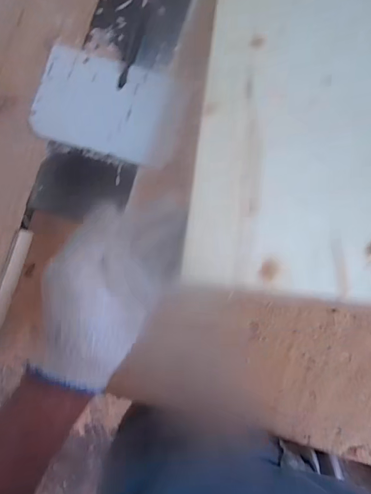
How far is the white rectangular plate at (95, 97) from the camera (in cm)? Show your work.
Opposite edges: (39, 86), (166, 122)
True span ≈ 22.3 cm
Span in pixels = sqrt((166 - 39)^2 + (122 - 86)^2) = 132 px
Focal length ≈ 350 px
Depth = focal length * true span / span in pixels = 350 * 22.3 / 132 = 59.1 cm
